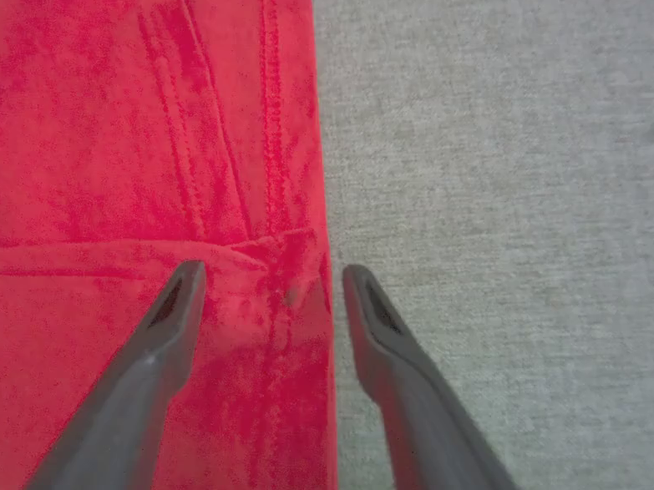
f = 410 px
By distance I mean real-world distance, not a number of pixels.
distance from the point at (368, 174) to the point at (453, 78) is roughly 0.04 meters
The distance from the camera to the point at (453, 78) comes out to 0.13 meters.
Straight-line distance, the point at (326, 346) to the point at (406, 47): 0.10 meters.
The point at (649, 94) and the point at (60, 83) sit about 0.18 meters from each other.
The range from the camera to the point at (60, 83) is 0.13 meters.
